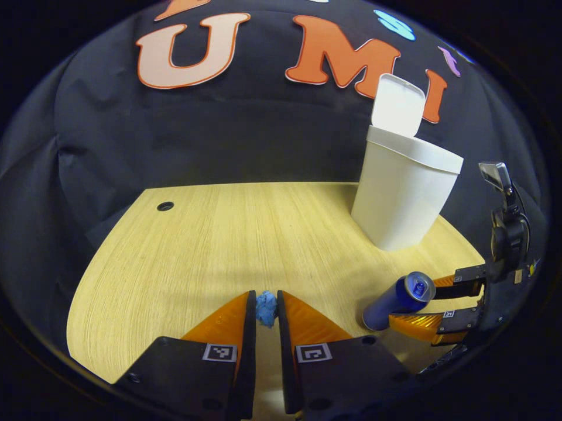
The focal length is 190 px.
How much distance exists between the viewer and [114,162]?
398 millimetres

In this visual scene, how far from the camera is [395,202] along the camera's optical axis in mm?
306

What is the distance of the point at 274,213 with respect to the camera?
0.467 meters

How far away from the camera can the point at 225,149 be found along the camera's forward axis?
0.492 meters

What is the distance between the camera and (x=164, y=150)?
44.8cm

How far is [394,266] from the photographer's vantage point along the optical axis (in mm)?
320

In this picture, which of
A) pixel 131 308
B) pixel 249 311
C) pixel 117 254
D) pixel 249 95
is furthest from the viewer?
pixel 249 95

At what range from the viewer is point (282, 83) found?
14.88 inches

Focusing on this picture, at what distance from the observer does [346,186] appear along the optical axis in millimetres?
641

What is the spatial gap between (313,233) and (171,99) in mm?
532

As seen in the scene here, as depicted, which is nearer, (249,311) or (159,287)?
(249,311)

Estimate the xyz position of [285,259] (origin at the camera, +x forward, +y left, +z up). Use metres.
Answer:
(0.336, -0.010, -0.104)

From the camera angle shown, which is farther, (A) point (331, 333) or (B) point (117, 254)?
(B) point (117, 254)

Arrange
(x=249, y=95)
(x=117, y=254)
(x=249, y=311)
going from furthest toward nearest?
(x=249, y=95)
(x=117, y=254)
(x=249, y=311)

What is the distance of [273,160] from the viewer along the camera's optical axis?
0.547 metres

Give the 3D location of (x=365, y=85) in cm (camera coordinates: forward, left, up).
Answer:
(39.4, -25.9, 41.9)

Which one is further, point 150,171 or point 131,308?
point 150,171

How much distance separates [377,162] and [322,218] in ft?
0.687

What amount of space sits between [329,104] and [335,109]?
0.080 ft

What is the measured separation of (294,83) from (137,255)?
594 millimetres

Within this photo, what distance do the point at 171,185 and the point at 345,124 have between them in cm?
59.4

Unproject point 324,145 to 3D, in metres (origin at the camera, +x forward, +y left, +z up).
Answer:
(0.535, -0.137, 0.227)

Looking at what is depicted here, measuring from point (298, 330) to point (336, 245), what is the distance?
0.319 meters
